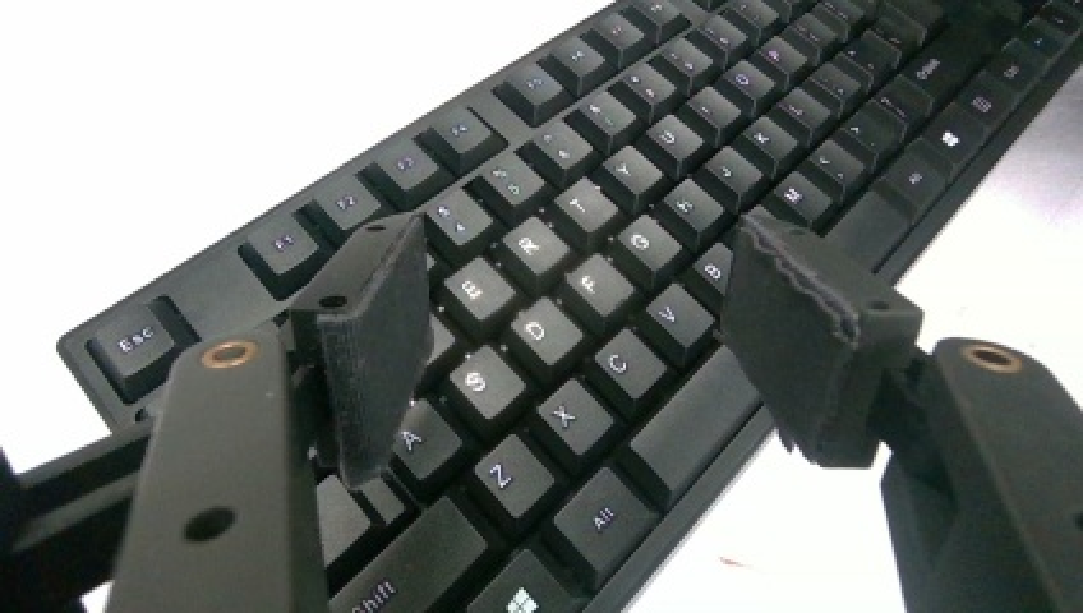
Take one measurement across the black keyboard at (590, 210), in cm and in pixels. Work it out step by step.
Actual span ≈ 13.1 cm
Edges: (504, 69), (744, 461)
Apparent span = √((744 − 504)² + (461 − 69)²) = 460 px
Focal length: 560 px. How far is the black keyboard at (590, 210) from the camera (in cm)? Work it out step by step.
Depth = focal length × actual span ÷ apparent span = 560 × 13.1 ÷ 460 = 15.9 cm
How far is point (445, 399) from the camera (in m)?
0.13
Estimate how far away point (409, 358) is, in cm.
10.0
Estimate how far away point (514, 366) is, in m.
0.13
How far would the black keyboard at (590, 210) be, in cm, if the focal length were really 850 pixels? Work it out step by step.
Depth = focal length × actual span ÷ apparent span = 850 × 13.1 ÷ 460 = 24.2 cm
